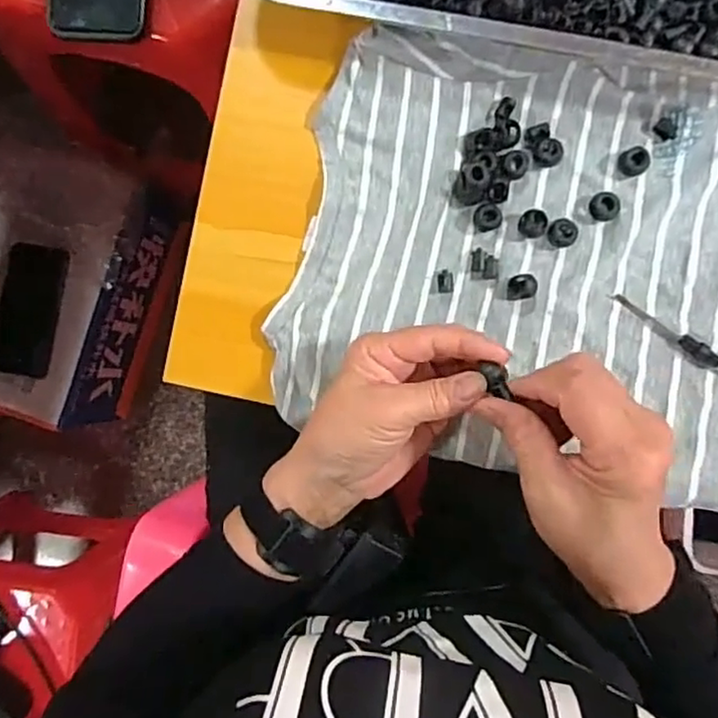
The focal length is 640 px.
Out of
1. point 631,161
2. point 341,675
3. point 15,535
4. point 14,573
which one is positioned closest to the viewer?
point 341,675

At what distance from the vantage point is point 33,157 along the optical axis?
2.599 ft

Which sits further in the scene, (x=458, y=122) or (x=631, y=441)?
(x=458, y=122)

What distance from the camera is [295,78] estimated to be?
435 millimetres

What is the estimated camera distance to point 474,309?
417 mm

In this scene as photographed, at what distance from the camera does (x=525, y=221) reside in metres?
0.408

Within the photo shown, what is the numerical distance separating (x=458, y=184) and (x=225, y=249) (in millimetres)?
158

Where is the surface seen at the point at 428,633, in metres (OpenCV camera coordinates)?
(0.038, 0.155, 0.363)

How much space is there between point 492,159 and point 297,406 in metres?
0.199

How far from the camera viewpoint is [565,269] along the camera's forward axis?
0.416 meters

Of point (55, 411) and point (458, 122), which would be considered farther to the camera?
point (55, 411)

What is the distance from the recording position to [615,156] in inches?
16.41

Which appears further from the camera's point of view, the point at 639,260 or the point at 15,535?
the point at 15,535

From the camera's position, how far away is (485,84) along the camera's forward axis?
1.367 ft

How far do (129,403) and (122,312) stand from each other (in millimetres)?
180

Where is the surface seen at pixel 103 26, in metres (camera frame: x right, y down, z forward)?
(-0.204, -0.264, 0.498)

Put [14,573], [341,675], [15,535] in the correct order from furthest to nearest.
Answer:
[15,535] > [14,573] > [341,675]

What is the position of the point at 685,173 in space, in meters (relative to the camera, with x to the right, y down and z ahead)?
(0.200, -0.114, 0.414)

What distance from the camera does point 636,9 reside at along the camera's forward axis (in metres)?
0.392

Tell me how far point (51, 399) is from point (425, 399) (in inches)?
23.96

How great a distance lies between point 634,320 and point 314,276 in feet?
0.664

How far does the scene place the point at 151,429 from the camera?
982mm

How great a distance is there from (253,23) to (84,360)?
0.516m
